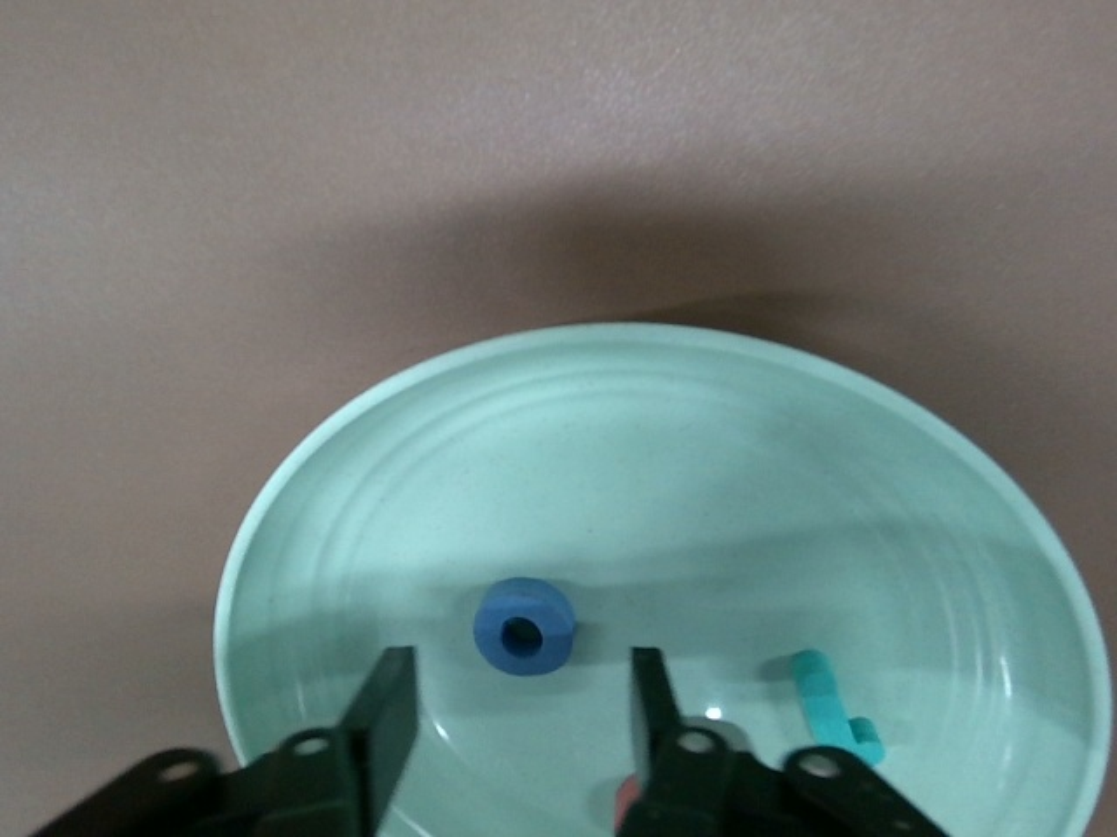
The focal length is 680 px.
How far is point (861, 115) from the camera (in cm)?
12.8
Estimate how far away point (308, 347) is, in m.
0.159
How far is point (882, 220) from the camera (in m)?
0.134
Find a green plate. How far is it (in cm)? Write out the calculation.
Pixel: (698, 471)
Opposite edges: (222, 580), (1081, 580)
Size in pixels = 1081 - 222 = 859 px
True size ≈ 17.5 cm
Depth = focal length · true size / size in pixels = 680 · 17.5 / 859 = 13.9 cm
